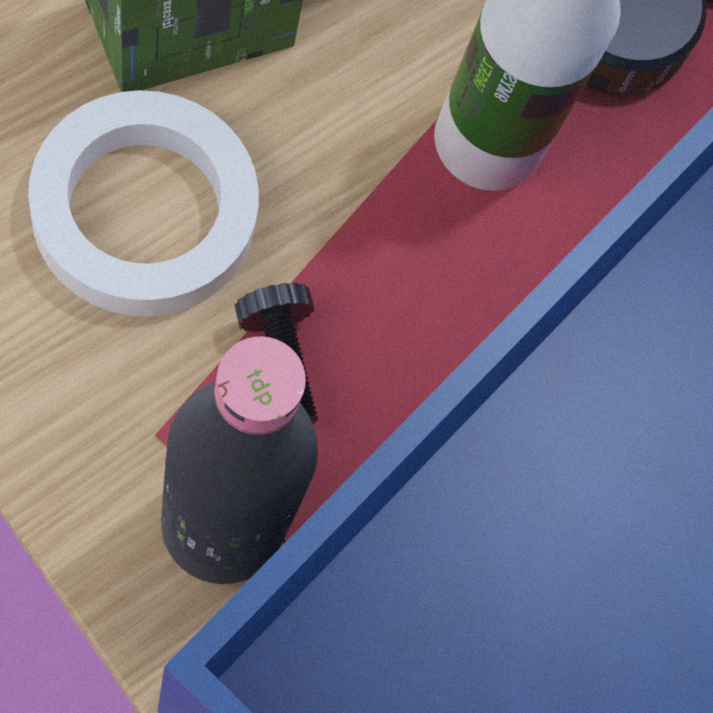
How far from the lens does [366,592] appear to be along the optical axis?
730 mm

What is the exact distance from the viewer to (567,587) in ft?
2.444

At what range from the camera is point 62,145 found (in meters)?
0.761

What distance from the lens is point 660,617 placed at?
74.7 cm

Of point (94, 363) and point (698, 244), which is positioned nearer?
point (94, 363)

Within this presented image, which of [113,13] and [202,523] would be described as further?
[113,13]

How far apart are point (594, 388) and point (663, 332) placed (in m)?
0.050

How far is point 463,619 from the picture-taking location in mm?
733

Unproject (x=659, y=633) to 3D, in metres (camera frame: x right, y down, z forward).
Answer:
(0.148, 0.135, 0.744)

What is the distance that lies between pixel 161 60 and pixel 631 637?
14.68 inches

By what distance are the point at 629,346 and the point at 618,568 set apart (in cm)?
11.7

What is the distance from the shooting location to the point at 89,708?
4.437 ft

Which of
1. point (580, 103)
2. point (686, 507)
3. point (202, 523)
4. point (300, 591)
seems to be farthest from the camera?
point (580, 103)

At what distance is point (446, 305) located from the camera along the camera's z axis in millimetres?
786

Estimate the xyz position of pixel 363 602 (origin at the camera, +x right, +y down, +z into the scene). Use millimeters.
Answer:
(4, 118, 729)

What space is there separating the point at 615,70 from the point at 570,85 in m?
0.117

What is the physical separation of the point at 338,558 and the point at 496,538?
79 millimetres

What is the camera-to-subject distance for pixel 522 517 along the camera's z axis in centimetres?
75.3

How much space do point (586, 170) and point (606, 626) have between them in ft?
0.804

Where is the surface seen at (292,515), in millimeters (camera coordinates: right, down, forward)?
(-27, 66, 635)

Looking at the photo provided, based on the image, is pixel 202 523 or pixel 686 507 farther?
pixel 686 507

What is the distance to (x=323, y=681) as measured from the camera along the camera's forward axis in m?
0.714

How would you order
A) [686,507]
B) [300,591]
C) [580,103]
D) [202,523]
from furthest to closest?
[580,103]
[686,507]
[300,591]
[202,523]
